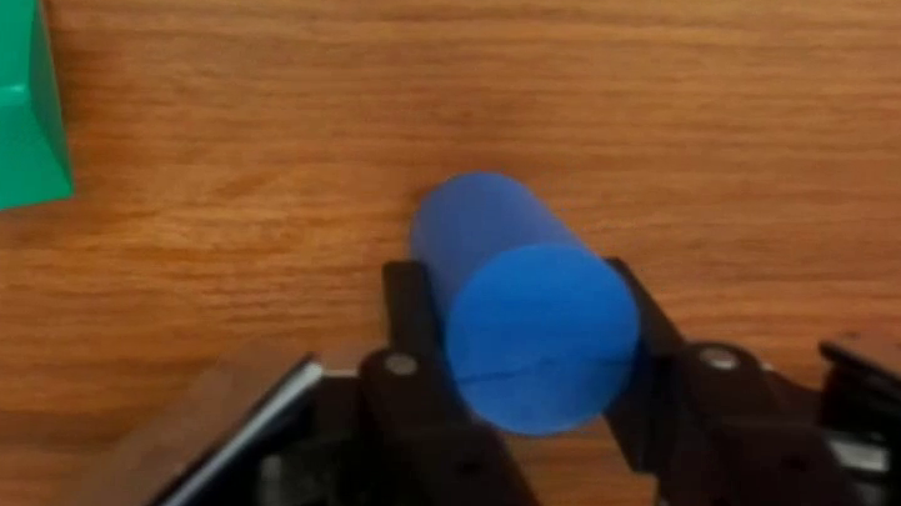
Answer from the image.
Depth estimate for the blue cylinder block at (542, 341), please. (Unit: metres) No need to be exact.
0.14 metres.

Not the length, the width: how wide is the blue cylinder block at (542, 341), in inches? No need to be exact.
1 inch.

